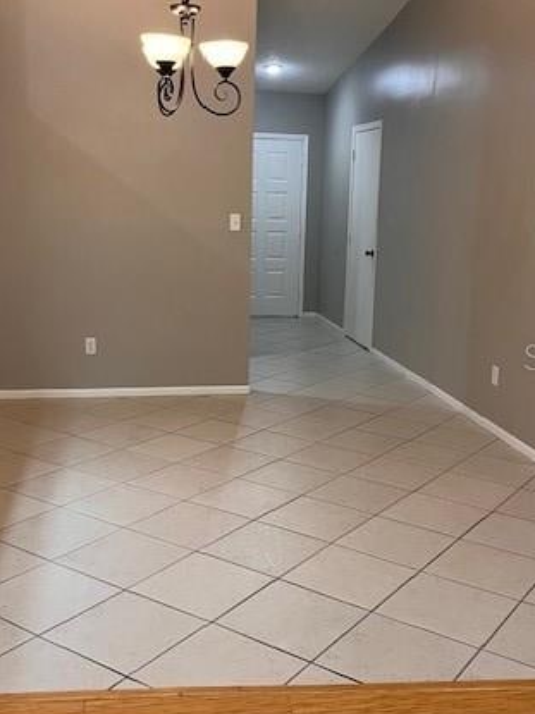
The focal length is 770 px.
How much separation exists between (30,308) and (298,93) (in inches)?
204

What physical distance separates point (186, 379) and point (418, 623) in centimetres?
311

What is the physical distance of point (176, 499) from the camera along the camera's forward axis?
11.5 ft

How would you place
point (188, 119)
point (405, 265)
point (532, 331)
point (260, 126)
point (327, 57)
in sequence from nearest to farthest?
1. point (532, 331)
2. point (188, 119)
3. point (405, 265)
4. point (327, 57)
5. point (260, 126)

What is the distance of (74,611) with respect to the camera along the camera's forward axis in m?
2.54

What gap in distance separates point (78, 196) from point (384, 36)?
130 inches

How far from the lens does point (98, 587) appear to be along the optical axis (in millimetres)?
2703

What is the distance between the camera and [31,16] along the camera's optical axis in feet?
15.4

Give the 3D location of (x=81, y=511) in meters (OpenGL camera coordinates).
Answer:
(-0.81, -0.67, -3.35)

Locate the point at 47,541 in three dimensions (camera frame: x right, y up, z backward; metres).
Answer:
(-0.87, -0.73, -3.06)

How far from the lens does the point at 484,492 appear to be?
371cm

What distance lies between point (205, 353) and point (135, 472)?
1.63 m

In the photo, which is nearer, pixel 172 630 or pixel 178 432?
pixel 172 630

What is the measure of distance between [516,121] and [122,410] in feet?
9.62

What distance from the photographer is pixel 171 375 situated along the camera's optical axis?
17.5ft

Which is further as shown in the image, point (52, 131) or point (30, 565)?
point (52, 131)

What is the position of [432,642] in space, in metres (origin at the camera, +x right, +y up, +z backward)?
(0.52, -0.90, -2.41)

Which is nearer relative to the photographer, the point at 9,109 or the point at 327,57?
the point at 9,109

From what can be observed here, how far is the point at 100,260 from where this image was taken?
5059 mm

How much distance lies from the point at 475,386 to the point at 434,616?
8.27 ft

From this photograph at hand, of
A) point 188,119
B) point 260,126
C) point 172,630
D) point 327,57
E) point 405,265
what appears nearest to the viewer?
point 172,630

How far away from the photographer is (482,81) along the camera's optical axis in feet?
15.4

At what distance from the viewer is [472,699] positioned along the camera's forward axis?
2.10 metres
